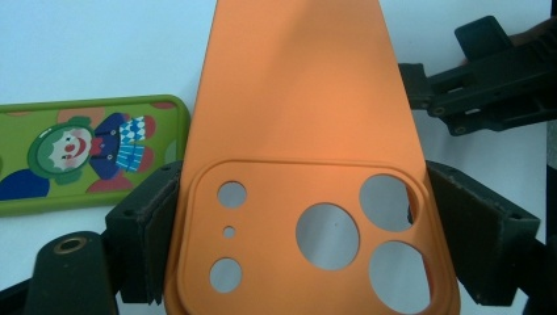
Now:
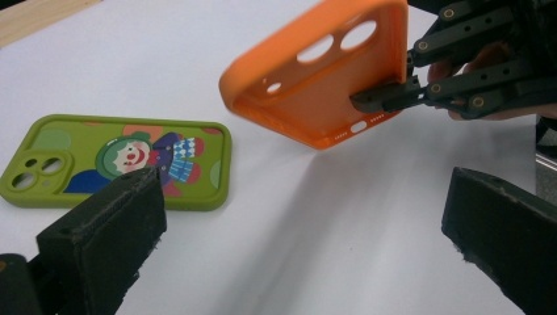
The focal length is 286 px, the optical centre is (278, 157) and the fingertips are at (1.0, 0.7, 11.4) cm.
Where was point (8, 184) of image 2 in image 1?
out of view
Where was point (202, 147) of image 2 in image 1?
[154, 126]
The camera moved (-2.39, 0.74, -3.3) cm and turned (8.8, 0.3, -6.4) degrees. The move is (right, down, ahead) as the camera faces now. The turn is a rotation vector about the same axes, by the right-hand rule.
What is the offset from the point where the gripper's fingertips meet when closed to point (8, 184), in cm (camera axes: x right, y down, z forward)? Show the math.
Same point in image 1: out of view, so can't triangulate
Depth by eye: about 18.8 cm
Right of the camera: about -17.9 cm
Down from the camera: about 1.8 cm
From the fingertips = (right, down, depth) - fingertips = (-17.9, 1.8, 18.8) - (1.0, 0.7, 11.4) = (-18.9, 1.1, 7.4) cm
Between the fingers? no
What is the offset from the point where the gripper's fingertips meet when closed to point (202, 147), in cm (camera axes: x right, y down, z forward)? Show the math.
Same point in image 1: (154, 126)
Lens distortion: small
Corrected for the turn = (154, 126) rotated by (-8.8, -0.3, 6.4) degrees = (155, 156)
Shift in x = 155 - 202 = -47 px
Pixels from centre = 155 - 278 = -123 px
Depth = (focal length * move right - pixels from centre * move ahead) / shift = (286 * (-2.39) - (-123) * (-3.3)) / (-47) = (-683.54 - 405.9) / (-47) = -1089.44 / (-47) = 23.2 cm
Right of the camera = (x - centre x) * depth / focal length = (202 - 278) * 23.2 / 286 = -6.2 cm
Down from the camera = (y - centre y) * depth / focal length = (147 - 157) * 23.2 / 286 = -0.8 cm
From the fingertips = (right, down, depth) - fingertips = (-6.2, -0.8, 23.2) - (1.0, 0.7, 11.4) = (-7.2, -1.5, 11.8) cm
Between the fingers? no
